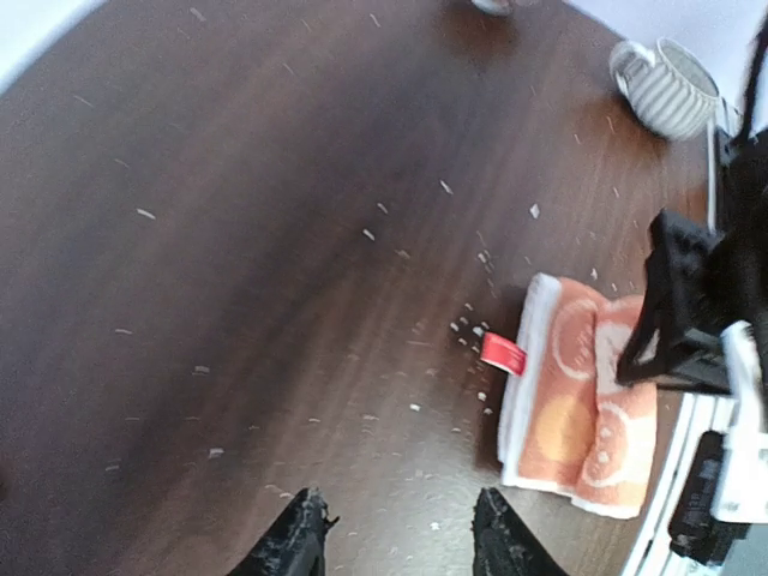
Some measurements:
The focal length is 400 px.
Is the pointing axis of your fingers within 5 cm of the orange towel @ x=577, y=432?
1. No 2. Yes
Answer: 1. No
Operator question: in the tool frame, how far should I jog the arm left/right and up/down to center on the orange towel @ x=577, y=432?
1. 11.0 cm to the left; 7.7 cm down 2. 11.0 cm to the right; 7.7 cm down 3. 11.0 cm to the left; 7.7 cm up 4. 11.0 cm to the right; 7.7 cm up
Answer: 2. 11.0 cm to the right; 7.7 cm down
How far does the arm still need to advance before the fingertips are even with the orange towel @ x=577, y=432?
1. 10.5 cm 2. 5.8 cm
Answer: 1. 10.5 cm
